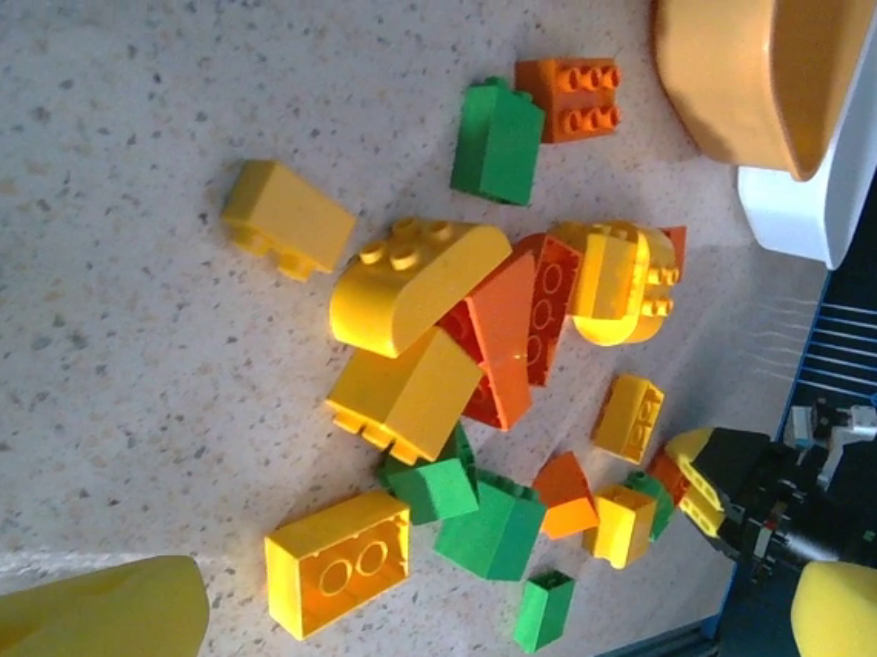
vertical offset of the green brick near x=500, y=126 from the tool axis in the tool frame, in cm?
up by 5.2 cm
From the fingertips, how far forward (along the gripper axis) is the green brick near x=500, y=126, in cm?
roughly 17.2 cm
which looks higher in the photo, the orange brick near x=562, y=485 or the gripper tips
the orange brick near x=562, y=485
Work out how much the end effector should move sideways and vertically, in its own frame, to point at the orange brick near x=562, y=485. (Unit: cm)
right by 3.4 cm and down by 12.9 cm
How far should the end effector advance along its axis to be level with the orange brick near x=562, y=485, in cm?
roughly 19.1 cm
